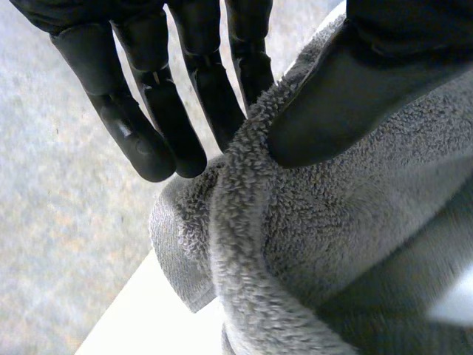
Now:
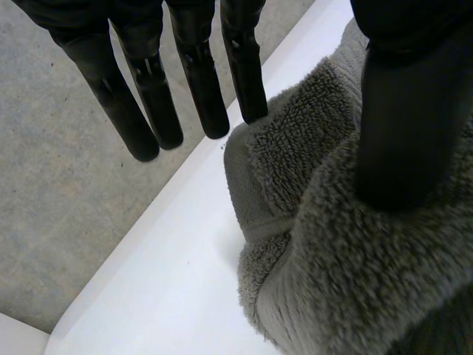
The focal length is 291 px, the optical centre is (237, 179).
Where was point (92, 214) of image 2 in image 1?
[95, 266]
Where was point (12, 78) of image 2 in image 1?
[20, 145]
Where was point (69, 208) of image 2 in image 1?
[72, 263]
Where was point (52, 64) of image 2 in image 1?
[58, 131]
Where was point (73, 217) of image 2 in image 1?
[76, 271]
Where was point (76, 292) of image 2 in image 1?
[79, 343]
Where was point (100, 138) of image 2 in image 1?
[101, 195]
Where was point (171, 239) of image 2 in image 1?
[175, 305]
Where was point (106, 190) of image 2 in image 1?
[107, 243]
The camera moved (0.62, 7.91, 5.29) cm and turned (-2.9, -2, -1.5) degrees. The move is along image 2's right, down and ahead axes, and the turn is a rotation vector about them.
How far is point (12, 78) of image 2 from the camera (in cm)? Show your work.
Match in image 1: (20, 145)
Lens distortion: small
Without the rotation = (20, 145) rotated by (2.9, 2, 1.5) degrees = (35, 126)
Parallax in y = 126 − 78 = 48 px
Pixels from centre = 126 − 179 = -53 px
Depth = (focal length × move down − pixels from centre × move ahead) / parallax = (291 × 7.91 − (-53) × 5.29) / 48 = (2301.81 − (-280.37)) / 48 = 2582.18 / 48 = 53.8 cm
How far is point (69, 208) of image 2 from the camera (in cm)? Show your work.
Match in image 1: (72, 263)
Lens distortion: small
Without the rotation = (72, 263) rotated by (2.9, 2, 1.5) degrees = (85, 242)
Parallax in y = 242 − 208 = 34 px
Pixels from centre = 242 − 179 = 63 px
Depth = (focal length × move down − pixels from centre × move ahead) / parallax = (291 × 7.91 − 63 × 5.29) / 34 = (2301.81 − 333.27) / 34 = 1968.54 / 34 = 57.9 cm
